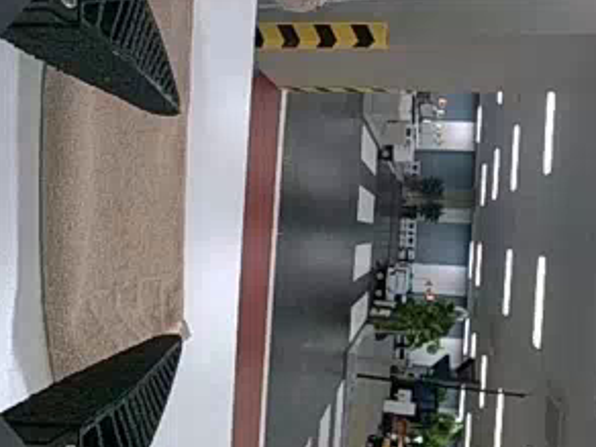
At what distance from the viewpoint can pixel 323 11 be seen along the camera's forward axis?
2147mm

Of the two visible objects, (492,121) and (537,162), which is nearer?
(537,162)

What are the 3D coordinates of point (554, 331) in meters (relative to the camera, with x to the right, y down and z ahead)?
(3.102, 1.319, 5.010)

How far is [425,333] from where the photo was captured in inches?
326.93

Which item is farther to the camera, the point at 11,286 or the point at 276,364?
the point at 276,364

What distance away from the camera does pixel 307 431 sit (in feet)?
14.667

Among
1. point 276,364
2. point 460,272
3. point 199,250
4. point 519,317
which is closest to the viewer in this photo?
point 199,250

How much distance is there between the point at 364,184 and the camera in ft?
23.277

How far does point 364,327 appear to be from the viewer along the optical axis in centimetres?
773.4

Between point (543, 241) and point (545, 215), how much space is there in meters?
0.373

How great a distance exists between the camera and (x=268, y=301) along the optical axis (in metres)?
3.308

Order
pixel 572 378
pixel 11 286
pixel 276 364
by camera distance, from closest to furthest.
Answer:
pixel 11 286 < pixel 276 364 < pixel 572 378

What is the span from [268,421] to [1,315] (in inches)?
136.24

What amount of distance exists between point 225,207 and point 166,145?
157 mm

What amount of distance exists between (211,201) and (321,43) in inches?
75.04

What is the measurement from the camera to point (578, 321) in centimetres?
421.9

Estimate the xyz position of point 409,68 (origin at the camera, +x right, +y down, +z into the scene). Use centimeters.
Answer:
(61.7, -86.0, 239.1)

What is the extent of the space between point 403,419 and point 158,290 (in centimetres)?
1165.3

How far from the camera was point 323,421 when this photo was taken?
5059mm

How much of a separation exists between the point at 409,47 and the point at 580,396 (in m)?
3.923

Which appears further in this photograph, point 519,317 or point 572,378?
point 519,317

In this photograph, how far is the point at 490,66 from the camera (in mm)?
2247

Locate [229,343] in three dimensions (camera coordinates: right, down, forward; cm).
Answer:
(-8.7, 15.7, 59.4)
